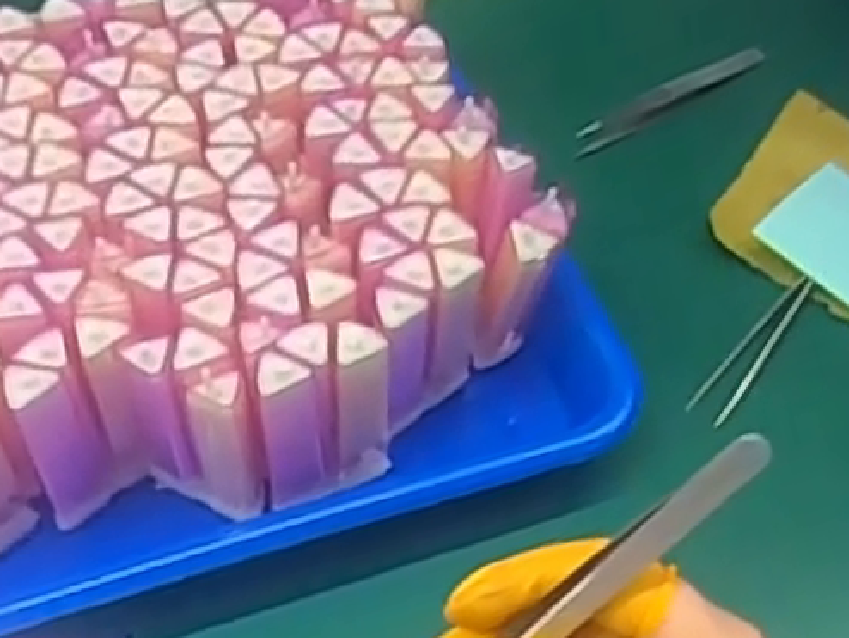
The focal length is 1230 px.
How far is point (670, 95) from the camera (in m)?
0.52
